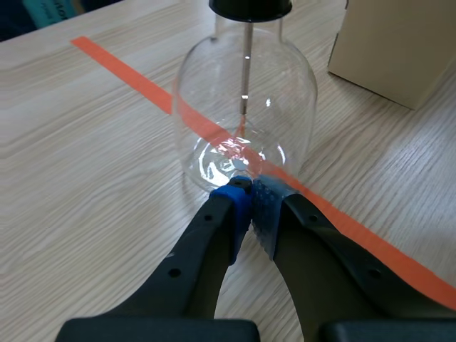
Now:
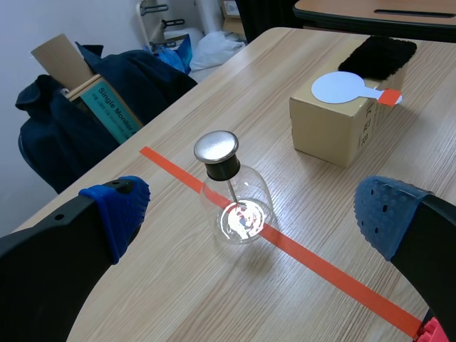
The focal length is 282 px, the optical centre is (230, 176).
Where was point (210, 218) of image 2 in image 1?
[189, 132]
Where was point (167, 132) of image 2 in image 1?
[124, 25]
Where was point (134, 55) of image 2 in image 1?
out of view
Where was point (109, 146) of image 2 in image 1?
[20, 27]
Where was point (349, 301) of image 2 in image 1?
out of view
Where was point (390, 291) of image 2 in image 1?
out of view
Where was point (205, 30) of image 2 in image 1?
out of view
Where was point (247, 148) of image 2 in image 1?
hidden
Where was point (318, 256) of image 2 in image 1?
[389, 241]
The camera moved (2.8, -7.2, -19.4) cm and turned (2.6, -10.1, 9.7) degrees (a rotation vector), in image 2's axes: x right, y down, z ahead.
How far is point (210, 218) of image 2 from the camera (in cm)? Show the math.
In image 1: (189, 132)
Lens distortion: small
With the camera's turn undone = (189, 132) rotated by (-2.6, 10.1, -9.7) degrees = (233, 149)
Shift in y = 149 − 218 = -69 px
Pixels from centre = 149 − 176 = -27 px
Depth = (focal length × move down − pixels from centre × move ahead) ÷ shift = (282 × (-7.2) − (-27) × (-19.4)) ÷ (-69) = (-2030.4 − 523.8) ÷ (-69) = -2554.2 ÷ (-69) = 37.0 cm
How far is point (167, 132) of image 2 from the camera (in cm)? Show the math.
In image 1: (124, 25)
Lens distortion: small
With the camera's turn undone = (124, 25) rotated by (-2.6, 10.1, -9.7) degrees = (158, 63)
Shift in y = 63 − 132 = -69 px
Pixels from centre = 63 − 176 = -113 px
Depth = (focal length × move down − pixels from centre × move ahead) ÷ shift = (282 × (-7.2) − (-113) × (-19.4)) ÷ (-69) = (-2030.4 − 2192.2) ÷ (-69) = -4222.6 ÷ (-69) = 61.2 cm
